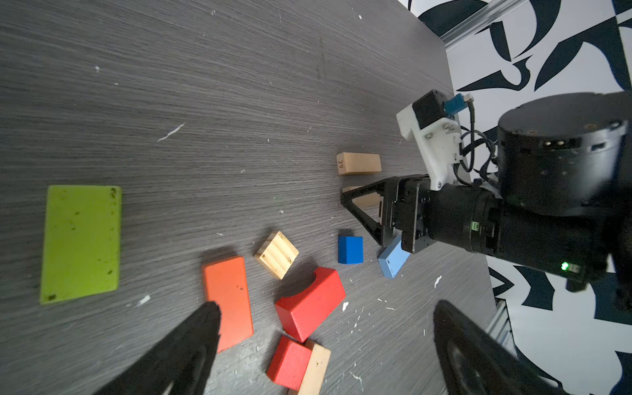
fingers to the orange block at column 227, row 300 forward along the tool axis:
5 centimeters
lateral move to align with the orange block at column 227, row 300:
left 7 centimeters
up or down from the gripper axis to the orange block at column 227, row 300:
down
